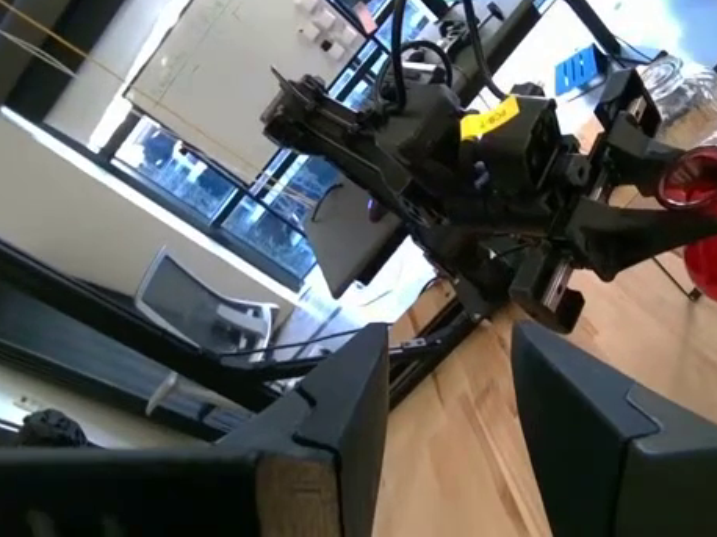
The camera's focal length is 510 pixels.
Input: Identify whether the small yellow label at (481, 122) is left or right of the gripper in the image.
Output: right
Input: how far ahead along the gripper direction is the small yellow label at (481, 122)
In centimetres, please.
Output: 24.2
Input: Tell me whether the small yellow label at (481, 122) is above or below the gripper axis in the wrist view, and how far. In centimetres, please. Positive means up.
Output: 2.0
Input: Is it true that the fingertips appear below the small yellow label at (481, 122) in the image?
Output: yes
